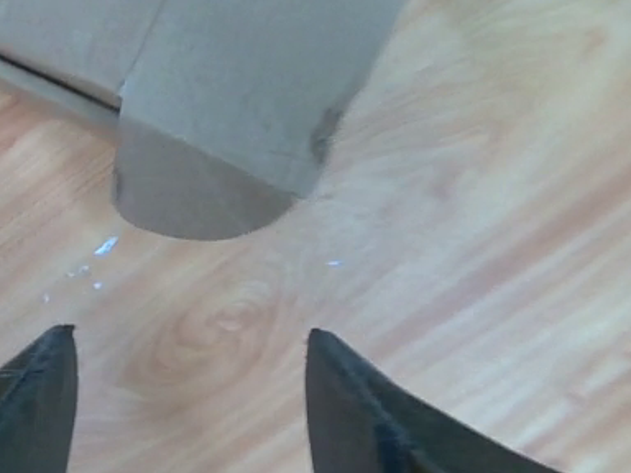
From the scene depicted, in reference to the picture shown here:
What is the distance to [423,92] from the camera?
0.26m

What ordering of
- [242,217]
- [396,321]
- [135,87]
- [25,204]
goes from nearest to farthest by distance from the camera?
[135,87] → [242,217] → [25,204] → [396,321]

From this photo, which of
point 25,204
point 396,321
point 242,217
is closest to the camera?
point 242,217

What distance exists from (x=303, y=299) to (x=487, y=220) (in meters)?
0.07

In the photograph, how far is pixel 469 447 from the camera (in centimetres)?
9.1

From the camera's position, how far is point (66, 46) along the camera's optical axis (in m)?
0.17

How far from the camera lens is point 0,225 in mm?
230

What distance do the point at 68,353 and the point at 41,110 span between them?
0.440ft

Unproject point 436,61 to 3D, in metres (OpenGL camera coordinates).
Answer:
(0.040, 0.060, -0.256)

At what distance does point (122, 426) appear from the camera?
23.5cm

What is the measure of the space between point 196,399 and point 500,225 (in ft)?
0.40

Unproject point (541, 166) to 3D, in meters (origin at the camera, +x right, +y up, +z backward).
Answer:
(0.076, 0.024, -0.261)

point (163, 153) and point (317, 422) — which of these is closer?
point (317, 422)

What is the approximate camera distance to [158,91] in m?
0.16

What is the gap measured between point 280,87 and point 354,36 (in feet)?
0.07

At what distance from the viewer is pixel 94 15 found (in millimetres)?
171

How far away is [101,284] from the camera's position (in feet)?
0.77

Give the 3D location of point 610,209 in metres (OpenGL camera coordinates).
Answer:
(0.100, 0.009, -0.265)

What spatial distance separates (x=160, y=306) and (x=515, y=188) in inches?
5.07

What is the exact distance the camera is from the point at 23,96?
23.2 cm

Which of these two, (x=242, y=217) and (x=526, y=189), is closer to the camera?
(x=242, y=217)

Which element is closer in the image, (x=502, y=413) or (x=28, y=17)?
(x=28, y=17)

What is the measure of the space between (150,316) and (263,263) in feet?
0.14
